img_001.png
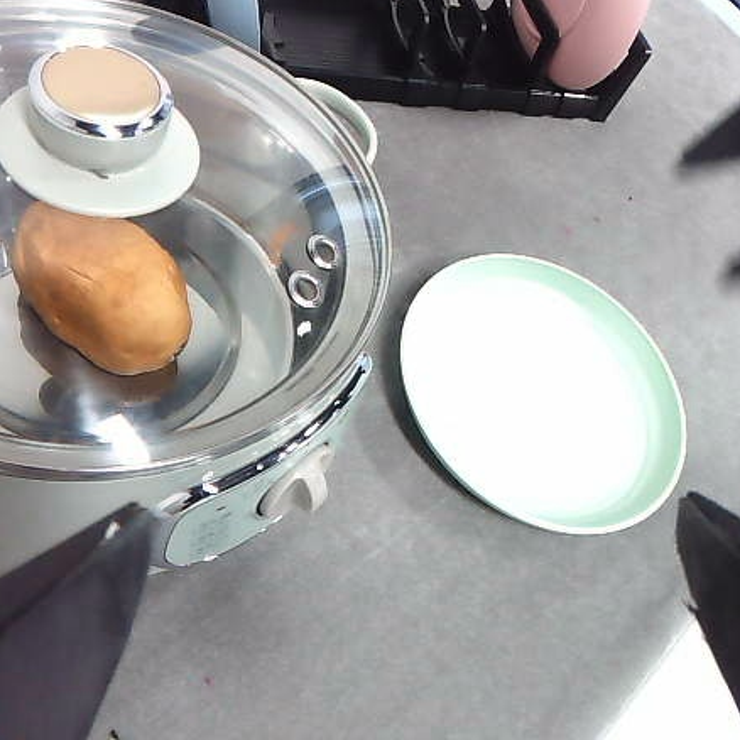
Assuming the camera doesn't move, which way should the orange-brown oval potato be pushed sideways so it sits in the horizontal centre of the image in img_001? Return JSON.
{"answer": "right"}
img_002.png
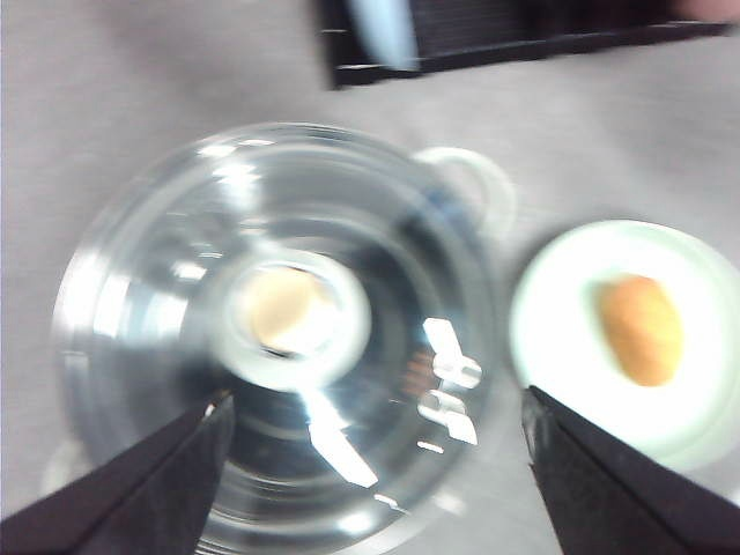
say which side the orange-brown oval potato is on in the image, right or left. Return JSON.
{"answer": "right"}
